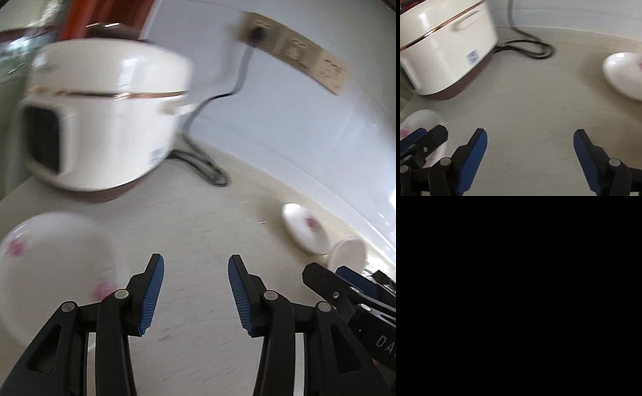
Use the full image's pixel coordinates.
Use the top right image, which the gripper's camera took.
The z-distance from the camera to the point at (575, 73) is 31.3 cm.
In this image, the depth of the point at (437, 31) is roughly 22.0 cm.
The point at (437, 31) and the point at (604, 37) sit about 36.5 cm from each other.
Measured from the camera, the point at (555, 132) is 23.6 cm away.
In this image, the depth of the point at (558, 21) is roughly 35.5 cm.
